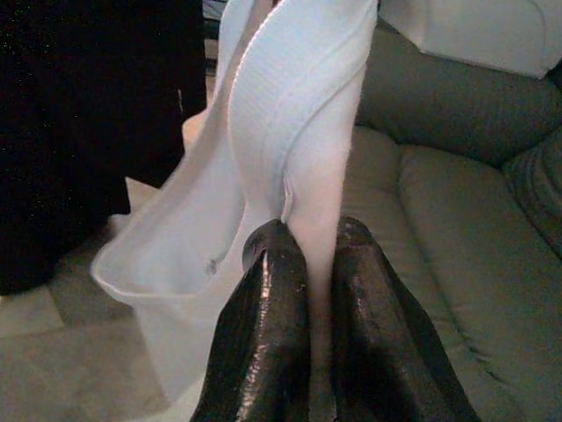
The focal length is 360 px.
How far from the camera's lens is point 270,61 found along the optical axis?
7.4 centimetres

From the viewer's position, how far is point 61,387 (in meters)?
0.621

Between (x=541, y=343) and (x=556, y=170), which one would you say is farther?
(x=556, y=170)

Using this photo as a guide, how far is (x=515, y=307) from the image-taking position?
453 millimetres

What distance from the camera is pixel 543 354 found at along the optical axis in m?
0.411

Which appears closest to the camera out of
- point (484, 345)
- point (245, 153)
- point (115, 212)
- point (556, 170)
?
point (245, 153)

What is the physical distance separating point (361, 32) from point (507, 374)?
1.500 ft

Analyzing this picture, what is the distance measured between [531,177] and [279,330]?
2.562 ft

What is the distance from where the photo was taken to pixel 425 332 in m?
0.061

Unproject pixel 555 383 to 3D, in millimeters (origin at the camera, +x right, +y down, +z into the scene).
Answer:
(305, 197, 390)

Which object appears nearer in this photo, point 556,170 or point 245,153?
point 245,153

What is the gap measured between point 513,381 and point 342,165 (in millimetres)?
444

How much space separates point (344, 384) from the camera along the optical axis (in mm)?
66

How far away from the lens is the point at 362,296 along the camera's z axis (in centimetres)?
6.3

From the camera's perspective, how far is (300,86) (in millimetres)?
71

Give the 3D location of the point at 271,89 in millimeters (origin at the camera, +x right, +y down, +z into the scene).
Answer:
(-2, -25, 75)

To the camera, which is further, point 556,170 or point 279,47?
point 556,170

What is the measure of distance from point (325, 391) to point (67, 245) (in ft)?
3.021

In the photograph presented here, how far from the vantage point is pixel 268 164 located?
3.23 inches

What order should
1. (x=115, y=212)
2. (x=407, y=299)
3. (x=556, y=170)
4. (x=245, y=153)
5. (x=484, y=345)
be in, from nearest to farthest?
(x=407, y=299)
(x=245, y=153)
(x=484, y=345)
(x=556, y=170)
(x=115, y=212)

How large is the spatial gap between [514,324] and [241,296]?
0.491 metres

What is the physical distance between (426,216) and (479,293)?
0.142 metres

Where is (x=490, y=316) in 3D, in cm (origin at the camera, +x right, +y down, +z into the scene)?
(26.5, 13.9, 44.2)
